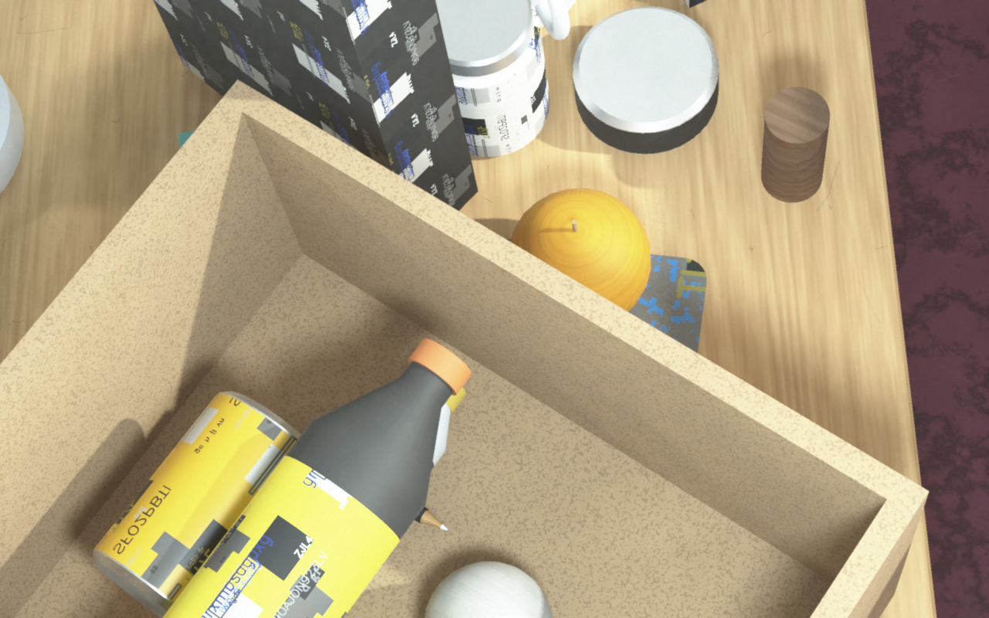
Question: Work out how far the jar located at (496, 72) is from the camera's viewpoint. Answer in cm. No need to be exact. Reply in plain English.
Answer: Its depth is about 107 centimetres.

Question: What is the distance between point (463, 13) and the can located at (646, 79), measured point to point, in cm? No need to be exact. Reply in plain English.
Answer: Straight line: 12 centimetres.

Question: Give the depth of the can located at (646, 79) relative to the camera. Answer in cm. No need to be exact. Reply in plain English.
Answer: The can located at (646, 79) sits about 113 centimetres away.

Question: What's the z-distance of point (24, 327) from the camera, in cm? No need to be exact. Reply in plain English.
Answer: The camera is 114 centimetres from point (24, 327).

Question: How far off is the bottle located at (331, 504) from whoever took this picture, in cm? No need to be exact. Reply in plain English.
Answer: It's about 92 centimetres away.

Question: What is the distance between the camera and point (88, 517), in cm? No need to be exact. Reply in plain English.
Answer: Point (88, 517) sits about 108 centimetres away.

